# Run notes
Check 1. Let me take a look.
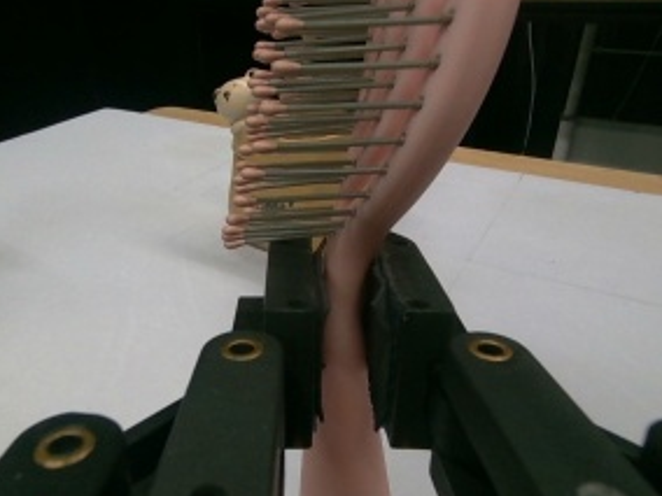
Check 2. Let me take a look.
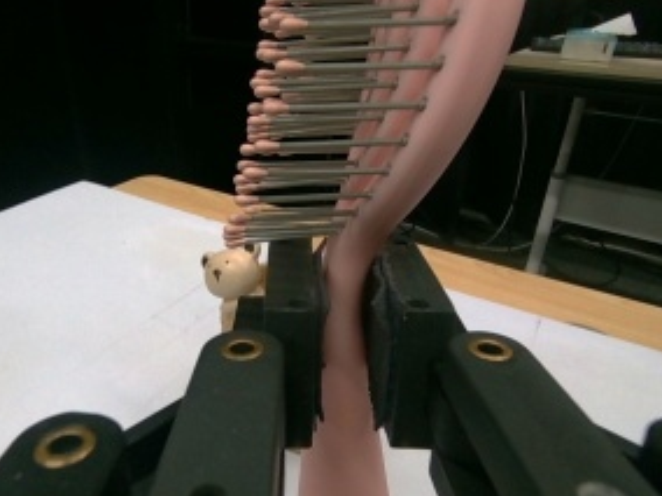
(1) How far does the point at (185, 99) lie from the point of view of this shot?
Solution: About 1409 mm
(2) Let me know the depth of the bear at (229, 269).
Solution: About 234 mm
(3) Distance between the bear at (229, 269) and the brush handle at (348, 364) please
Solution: About 153 mm
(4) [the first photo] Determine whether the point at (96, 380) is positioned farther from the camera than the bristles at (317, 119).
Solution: Yes
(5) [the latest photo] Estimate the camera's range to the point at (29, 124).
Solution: About 1181 mm
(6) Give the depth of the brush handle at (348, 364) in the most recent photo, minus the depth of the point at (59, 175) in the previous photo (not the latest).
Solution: -351 mm
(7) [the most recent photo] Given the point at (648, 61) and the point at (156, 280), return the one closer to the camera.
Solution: The point at (156, 280)
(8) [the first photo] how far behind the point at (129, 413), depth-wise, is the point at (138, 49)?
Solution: About 1235 mm
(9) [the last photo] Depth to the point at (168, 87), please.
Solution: About 1388 mm
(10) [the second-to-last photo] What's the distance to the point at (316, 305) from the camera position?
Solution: About 77 mm
